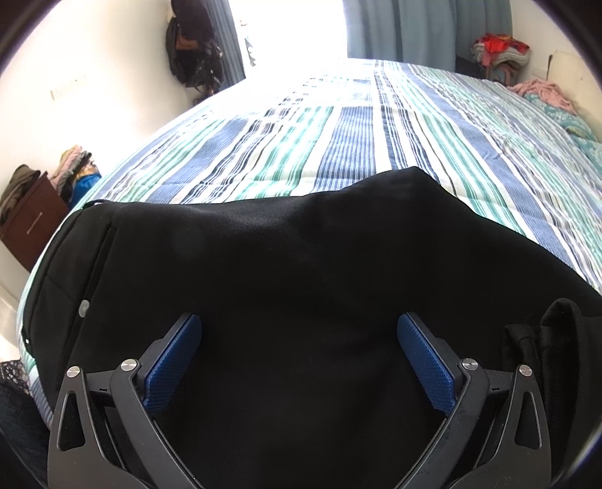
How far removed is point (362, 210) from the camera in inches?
4.68

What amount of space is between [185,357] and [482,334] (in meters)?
0.138

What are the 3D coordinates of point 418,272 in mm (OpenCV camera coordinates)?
(59, 11, 104)

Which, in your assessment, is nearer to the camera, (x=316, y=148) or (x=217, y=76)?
(x=316, y=148)

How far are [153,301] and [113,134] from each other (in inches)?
79.89

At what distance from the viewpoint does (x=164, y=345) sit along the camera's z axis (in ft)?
0.251

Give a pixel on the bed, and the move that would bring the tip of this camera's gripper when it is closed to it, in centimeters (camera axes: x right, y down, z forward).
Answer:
(358, 143), offset (6.9, -15.9, 11.5)

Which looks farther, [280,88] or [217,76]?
[217,76]

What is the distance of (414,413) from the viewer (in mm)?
71

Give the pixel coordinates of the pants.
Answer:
[301, 263]

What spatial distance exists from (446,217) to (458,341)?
65 millimetres

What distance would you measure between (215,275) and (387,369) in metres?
0.090

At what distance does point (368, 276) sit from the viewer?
10.8cm

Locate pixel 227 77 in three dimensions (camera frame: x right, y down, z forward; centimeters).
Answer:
(-75.4, -182.2, 189.0)

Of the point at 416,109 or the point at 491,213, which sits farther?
the point at 416,109

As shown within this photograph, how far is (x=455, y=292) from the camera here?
0.314ft

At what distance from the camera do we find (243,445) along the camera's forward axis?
7.0 cm

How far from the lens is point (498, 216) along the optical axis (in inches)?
5.76

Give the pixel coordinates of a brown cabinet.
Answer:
(29, 225)

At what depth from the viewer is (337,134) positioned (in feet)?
0.879

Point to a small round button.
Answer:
(82,307)
